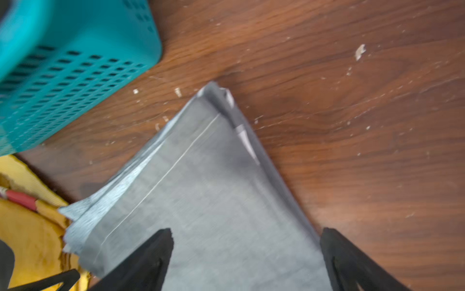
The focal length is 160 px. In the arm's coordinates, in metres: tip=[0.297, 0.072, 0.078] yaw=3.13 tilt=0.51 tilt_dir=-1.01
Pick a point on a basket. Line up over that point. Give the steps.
Basket: pixel (76, 47)
Where the gripper would land: (254, 204)
Offset right in the picture: about -0.101 m
Offset up in the picture: about 0.108 m
Picture right, in the arm's axes = (cos(yaw), sin(yaw)) = (cos(3.13), sin(3.13)) = (-1.000, 0.012)
Picture up, in the arm's axes = (-sin(yaw), cos(yaw)) = (-0.012, -1.000)
Move = offset right * picture right + offset up * picture up = -0.101 * (-1.000, 0.012) + 0.108 * (-0.012, -1.000) = (0.100, -0.109) m
New position = tip + move = (0.297, 0.072) + (0.100, -0.109) = (0.397, -0.037) m
Length of the move = sqrt(0.100^2 + (-0.109)^2) = 0.148 m
Lined up already (within 0.02 m)? 0.148 >= 0.02, so no
